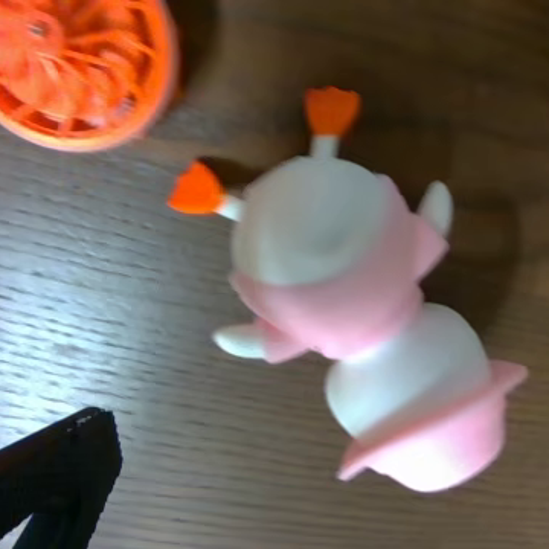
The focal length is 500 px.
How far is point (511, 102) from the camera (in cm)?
16.4
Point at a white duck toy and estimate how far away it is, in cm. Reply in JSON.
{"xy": [336, 250], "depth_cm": 12.2}
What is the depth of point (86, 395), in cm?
17.0
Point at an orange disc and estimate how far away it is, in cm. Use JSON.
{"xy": [64, 61], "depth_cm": 11.8}
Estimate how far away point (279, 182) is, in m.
0.128
